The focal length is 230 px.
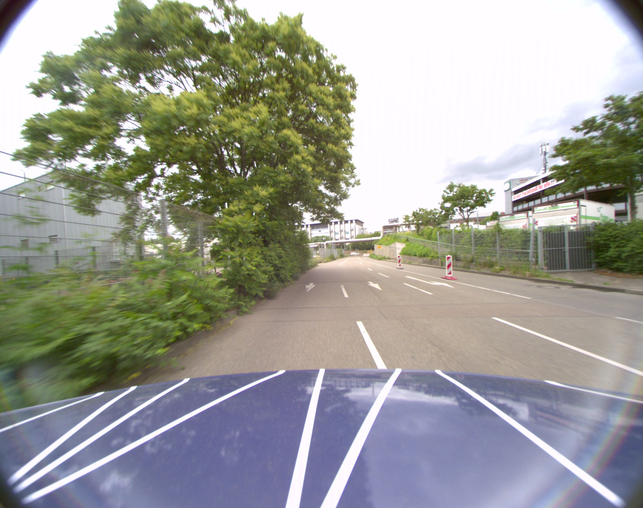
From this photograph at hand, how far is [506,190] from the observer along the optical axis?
2781 inches

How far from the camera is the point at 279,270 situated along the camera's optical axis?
394 inches

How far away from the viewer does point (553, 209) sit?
1708 cm

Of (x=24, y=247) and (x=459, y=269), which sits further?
(x=459, y=269)

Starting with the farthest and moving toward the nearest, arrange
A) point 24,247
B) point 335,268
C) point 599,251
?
point 335,268
point 599,251
point 24,247

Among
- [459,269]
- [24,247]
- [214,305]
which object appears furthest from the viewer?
[459,269]

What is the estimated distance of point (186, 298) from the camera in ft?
13.9

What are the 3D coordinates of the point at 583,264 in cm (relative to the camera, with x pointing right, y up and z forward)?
(1246, -38, 1080)

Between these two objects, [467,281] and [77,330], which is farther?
[467,281]

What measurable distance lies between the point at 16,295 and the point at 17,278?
177 mm

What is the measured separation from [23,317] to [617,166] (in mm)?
16240

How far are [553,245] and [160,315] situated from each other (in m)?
15.6

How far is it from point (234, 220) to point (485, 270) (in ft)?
49.4

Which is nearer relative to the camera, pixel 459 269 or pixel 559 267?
pixel 559 267

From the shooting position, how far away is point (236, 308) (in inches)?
238

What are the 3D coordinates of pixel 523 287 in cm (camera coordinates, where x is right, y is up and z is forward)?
(810, -124, 913)

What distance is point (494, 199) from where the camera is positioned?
2373cm

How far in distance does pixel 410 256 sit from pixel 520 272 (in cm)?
1712

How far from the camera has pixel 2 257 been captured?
6.91ft

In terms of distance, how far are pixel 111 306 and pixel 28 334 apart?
2.91ft

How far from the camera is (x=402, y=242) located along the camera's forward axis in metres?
38.5

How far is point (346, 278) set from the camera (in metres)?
13.6

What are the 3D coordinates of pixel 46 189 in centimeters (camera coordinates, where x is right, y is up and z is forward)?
(-319, 78, 261)
